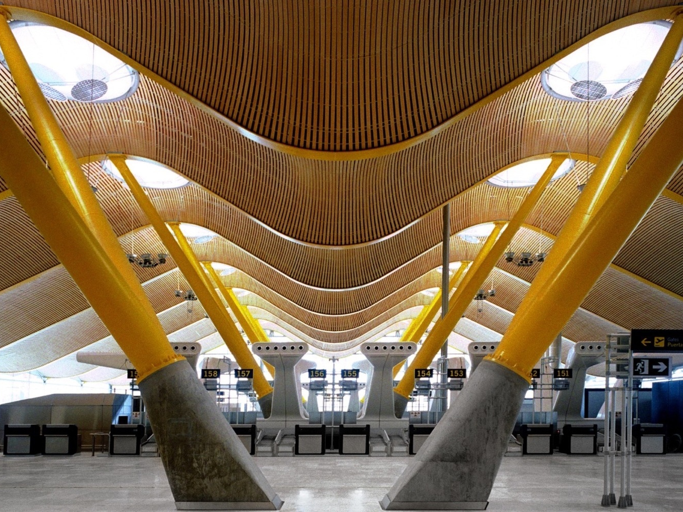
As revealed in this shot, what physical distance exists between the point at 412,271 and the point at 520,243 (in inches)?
251

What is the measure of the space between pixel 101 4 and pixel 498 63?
8166 mm

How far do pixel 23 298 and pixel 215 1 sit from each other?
85.7 ft

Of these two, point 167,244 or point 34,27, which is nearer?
point 34,27

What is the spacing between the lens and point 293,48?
15.4 meters

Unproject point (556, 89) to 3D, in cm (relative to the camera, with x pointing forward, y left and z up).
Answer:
(2224, -627, 486)

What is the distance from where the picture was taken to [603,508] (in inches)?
422

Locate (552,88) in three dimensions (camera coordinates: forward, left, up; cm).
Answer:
(2211, -611, 486)

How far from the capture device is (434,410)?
102 feet

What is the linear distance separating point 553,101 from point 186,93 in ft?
38.9

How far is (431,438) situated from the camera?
10.9 meters

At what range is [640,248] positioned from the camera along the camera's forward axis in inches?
1255

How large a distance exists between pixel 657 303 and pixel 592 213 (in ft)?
84.1

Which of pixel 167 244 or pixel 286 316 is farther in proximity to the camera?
pixel 286 316

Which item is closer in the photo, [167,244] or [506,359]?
[506,359]

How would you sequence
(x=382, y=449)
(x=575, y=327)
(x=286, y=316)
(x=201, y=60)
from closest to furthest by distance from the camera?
(x=201, y=60) < (x=382, y=449) < (x=575, y=327) < (x=286, y=316)

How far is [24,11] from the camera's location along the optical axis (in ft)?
49.7

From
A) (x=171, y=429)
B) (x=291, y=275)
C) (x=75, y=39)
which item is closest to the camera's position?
(x=171, y=429)

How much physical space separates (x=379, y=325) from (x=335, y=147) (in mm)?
49717

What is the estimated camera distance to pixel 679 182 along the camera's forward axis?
23.9 metres

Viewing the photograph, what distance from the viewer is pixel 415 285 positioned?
50.2 m

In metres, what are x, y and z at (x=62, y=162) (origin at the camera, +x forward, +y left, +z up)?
(16.00, 5.85, 1.97)

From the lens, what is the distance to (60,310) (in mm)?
39990
